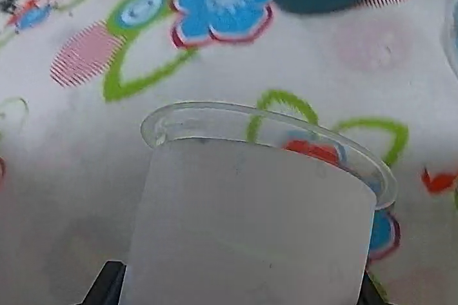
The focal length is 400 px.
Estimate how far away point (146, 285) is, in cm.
9.0
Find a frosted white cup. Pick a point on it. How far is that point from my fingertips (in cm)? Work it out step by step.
Where the fingertips would meet: pixel (237, 277), depth: about 12.9 cm
Frosted white cup: pixel (248, 256), depth: about 8.6 cm
Forward = object depth - fingertip depth = 8.6 - 12.9 = -4.3 cm
Right of the fingertips: about 0.2 cm
Down from the fingertips: about -1.7 cm
Distance = sqrt(forward^2 + right^2 + down^2) = sqrt((-4.3)^2 + 0.2^2 + (-1.7)^2) = 4.6 cm
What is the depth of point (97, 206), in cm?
19.2
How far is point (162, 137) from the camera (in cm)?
20.2
